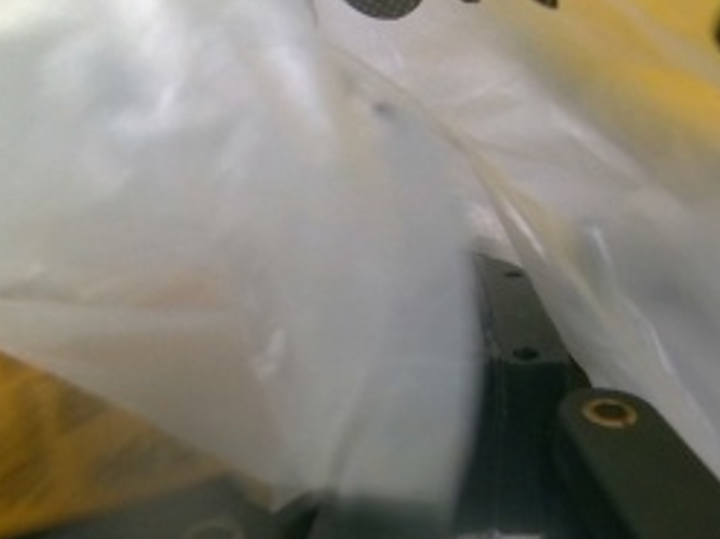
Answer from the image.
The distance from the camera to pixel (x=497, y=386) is seven centimetres.
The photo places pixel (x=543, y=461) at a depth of seven centimetres.
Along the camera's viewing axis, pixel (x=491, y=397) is seven centimetres out.
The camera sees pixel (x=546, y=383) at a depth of seven centimetres.
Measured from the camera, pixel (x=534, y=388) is seven centimetres away.
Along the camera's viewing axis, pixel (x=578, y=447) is six centimetres out.
